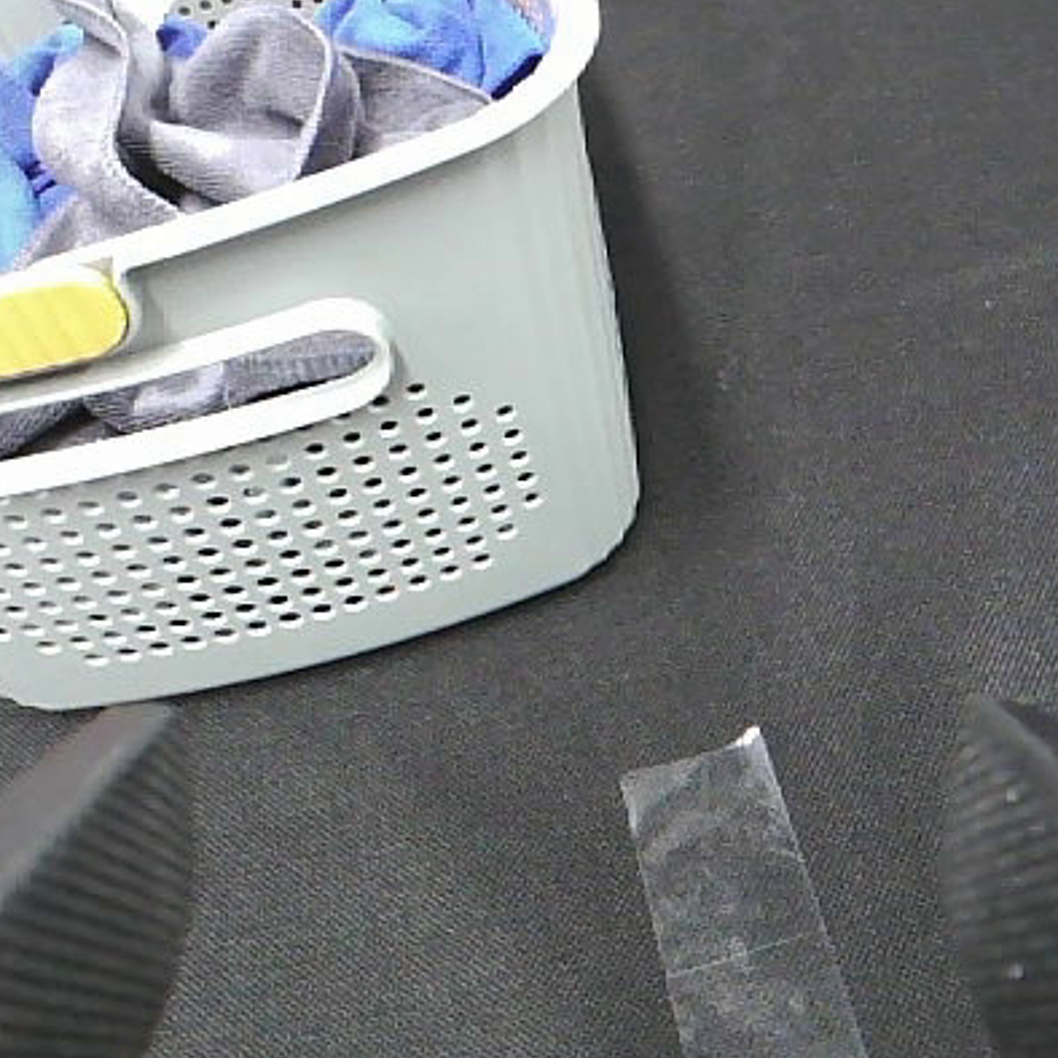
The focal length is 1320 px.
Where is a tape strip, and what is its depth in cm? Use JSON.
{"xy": [750, 935], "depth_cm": 35.7}
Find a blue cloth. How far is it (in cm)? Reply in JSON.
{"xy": [425, 22], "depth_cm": 51.2}
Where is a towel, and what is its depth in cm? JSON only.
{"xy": [221, 106], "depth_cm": 48.6}
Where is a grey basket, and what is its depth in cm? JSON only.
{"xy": [277, 511], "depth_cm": 36.5}
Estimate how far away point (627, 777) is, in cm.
39.2
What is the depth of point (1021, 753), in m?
0.105
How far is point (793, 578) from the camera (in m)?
0.426
